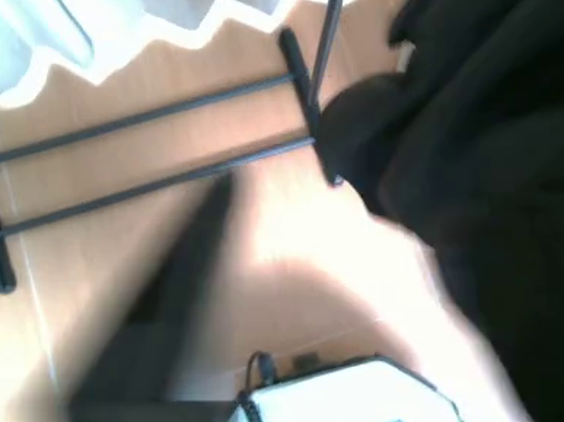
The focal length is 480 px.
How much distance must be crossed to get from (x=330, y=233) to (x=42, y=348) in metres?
0.661

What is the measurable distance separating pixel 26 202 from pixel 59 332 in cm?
29.5

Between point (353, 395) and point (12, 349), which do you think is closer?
point (353, 395)

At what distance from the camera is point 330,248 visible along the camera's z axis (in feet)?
3.646

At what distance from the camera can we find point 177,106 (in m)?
1.147

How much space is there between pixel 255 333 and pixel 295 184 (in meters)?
0.354

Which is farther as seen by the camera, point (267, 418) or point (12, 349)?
point (12, 349)

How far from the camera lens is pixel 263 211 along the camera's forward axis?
1.121m

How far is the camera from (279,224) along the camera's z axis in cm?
111.7

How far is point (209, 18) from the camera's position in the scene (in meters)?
1.160

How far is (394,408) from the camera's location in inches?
31.48

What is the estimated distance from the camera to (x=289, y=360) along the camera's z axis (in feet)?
3.473

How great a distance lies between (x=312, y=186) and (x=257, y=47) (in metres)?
0.382

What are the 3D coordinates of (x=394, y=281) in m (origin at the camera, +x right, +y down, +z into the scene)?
(0.264, 0.165, 1.102)

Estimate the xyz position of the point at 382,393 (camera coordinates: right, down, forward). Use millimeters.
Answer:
(172, 310, 805)

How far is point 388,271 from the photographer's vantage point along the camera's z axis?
3.630 ft

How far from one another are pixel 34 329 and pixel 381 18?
43.19 inches

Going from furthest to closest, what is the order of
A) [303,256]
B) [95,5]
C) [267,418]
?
[303,256] > [95,5] > [267,418]

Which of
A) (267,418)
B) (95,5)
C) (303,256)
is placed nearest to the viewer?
(267,418)

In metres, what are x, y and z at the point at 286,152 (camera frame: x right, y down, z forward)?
(0.013, -0.142, 1.145)

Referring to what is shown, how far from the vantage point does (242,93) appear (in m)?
1.164

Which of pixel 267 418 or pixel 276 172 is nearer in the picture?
pixel 267 418

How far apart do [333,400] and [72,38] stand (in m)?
0.866
